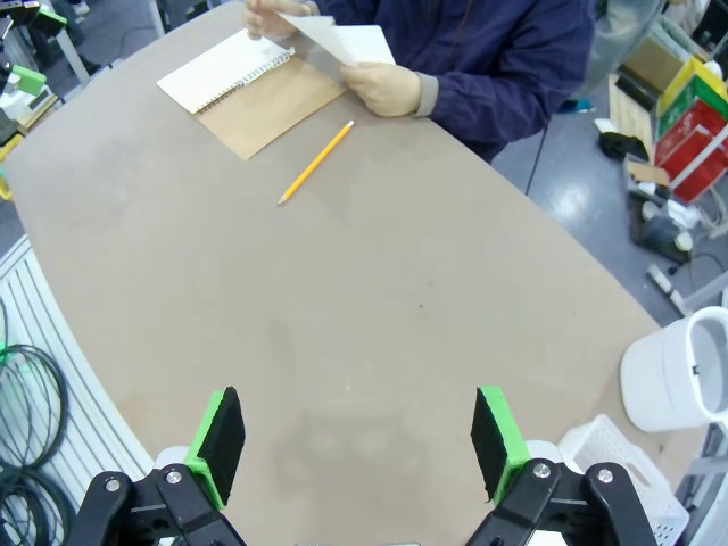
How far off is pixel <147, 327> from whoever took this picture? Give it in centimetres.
Estimated at 46.4 cm.
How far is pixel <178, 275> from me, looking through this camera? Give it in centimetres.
49.0 cm or so.
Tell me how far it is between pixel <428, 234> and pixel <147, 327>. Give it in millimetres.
About 376 mm.
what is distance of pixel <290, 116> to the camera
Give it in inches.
I'd estimate 23.3 in.
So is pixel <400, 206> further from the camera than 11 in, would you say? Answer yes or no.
yes
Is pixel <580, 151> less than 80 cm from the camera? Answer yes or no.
no
